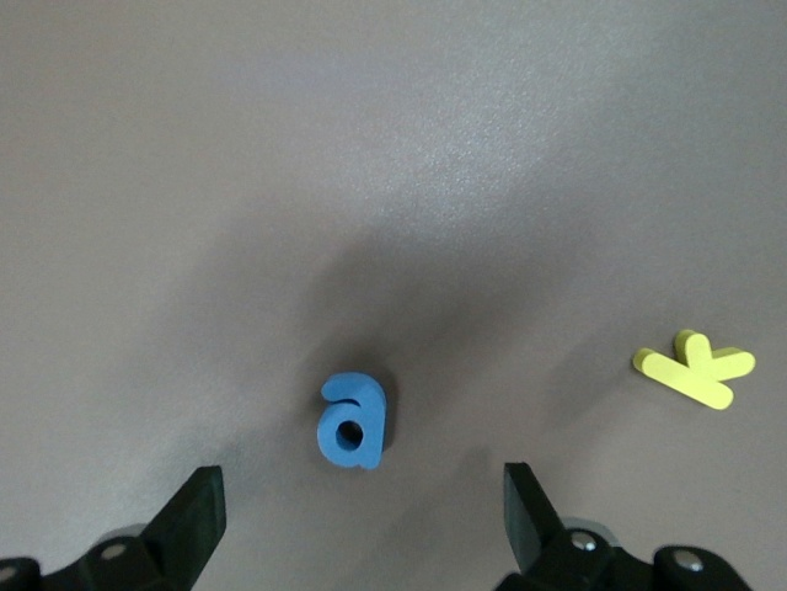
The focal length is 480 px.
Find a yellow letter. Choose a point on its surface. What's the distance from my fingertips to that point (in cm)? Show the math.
Where the fingertips would meet: pixel (364, 470), depth ≈ 16.4 cm
Yellow letter: pixel (695, 365), depth ≈ 15.9 cm
Ahead = object depth − fingertip depth = 15.9 − 16.4 = -0.5 cm
Right of the fingertips ≈ 11.2 cm
Down from the fingertips ≈ -3.7 cm
Distance = √(ahead² + right² + down²) = √((-0.5)² + 11.2² + (-3.7)²) = 11.8 cm
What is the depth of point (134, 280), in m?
0.17
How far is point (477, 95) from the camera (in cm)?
15.9
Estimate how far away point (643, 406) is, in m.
0.17
